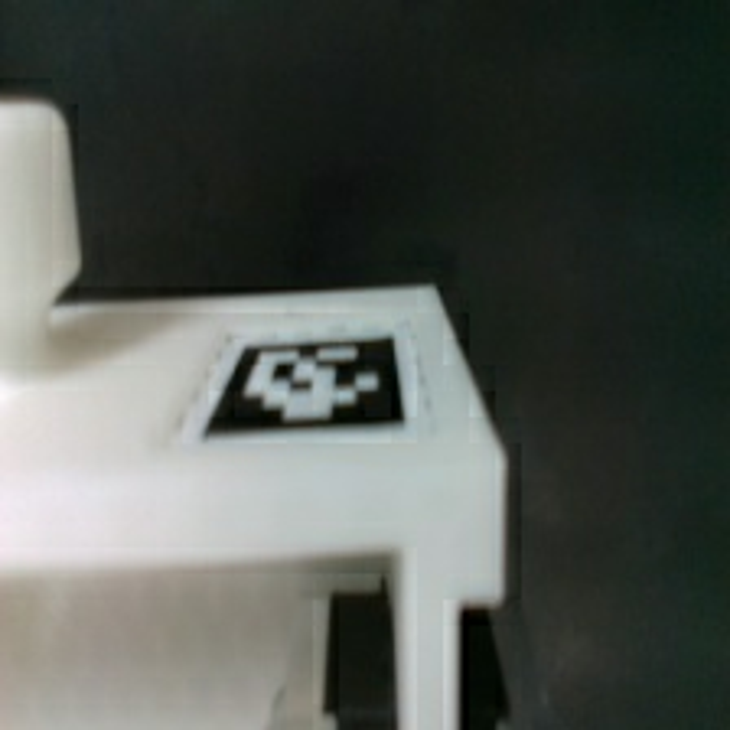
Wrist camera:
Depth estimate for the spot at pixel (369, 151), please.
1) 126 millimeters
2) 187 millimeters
1
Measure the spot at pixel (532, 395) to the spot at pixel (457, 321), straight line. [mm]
23 millimeters
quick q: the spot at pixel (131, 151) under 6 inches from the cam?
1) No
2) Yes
2
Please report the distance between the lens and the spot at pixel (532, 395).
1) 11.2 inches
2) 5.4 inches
2
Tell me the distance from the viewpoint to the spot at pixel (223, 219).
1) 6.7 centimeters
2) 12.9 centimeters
2
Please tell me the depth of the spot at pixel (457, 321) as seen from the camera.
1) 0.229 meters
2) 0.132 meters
2
